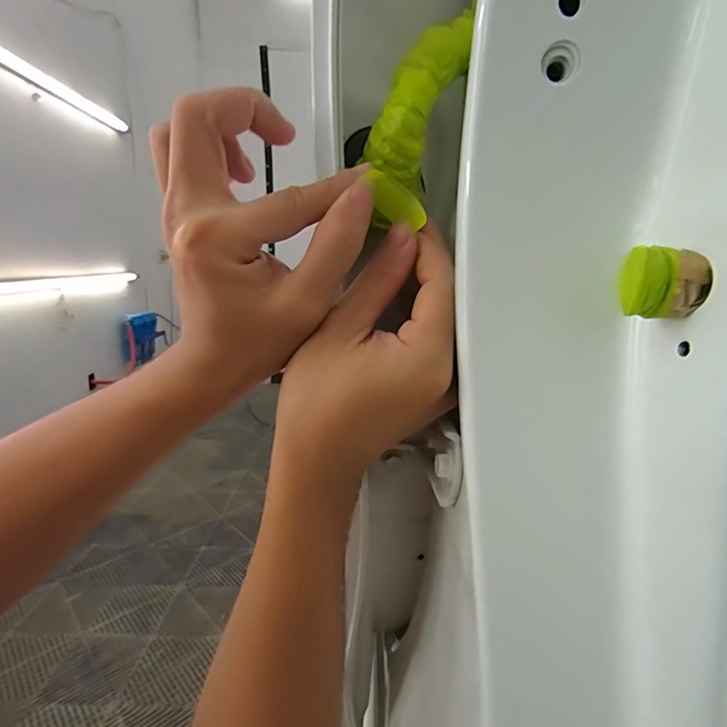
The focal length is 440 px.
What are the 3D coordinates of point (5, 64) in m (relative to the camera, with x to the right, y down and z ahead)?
(-1.222, -1.019, 1.493)

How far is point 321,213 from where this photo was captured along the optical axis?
19.8 centimetres

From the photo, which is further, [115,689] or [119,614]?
[119,614]

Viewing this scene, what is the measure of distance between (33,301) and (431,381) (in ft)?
6.124

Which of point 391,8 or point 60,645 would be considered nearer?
point 391,8

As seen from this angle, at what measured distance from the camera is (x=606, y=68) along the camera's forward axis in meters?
0.167

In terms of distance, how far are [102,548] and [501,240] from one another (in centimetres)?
198.5

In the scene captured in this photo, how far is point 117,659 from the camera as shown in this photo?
118.9 centimetres

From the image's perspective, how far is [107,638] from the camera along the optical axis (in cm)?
125.4

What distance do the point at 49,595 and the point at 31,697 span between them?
15.37 inches

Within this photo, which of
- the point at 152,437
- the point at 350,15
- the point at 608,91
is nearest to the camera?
the point at 608,91

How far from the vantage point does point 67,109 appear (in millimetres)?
1787

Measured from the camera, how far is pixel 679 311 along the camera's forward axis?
149 mm

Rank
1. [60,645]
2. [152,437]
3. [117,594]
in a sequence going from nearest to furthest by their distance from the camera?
[152,437], [60,645], [117,594]

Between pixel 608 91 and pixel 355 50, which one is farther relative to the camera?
pixel 355 50

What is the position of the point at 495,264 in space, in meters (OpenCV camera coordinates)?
(0.055, -0.041, 0.182)

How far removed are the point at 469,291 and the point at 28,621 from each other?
1.735 metres

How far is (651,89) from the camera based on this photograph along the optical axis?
165 mm

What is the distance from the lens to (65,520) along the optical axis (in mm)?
222

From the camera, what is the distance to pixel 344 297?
8.31 inches

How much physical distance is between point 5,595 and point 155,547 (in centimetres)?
171.4

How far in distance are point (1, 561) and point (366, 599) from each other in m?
0.243

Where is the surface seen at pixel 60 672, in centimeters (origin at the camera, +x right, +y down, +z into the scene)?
(-79.7, 81.2, 115.2)
